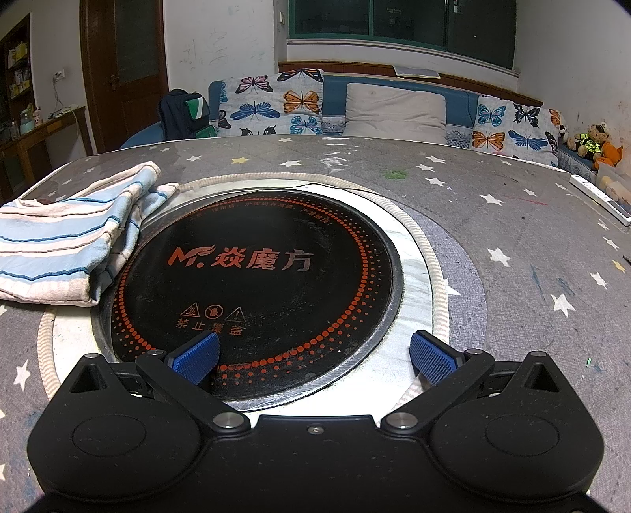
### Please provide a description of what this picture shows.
A black gripper with blue pads faces a round black panel with orange markings set into a grey, star-patterned table, with a folded striped cloth on the left and a blue sofa with cushions in the background.

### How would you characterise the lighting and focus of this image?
The scene is evenly lit and mostly in sharp focus.

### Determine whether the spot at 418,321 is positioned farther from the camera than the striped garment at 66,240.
no

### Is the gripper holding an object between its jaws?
No, it is empty.

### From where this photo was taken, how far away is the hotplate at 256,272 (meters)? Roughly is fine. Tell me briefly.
Close to 0.2m.

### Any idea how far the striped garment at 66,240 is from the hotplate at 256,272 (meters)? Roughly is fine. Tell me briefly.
0.2m or so.

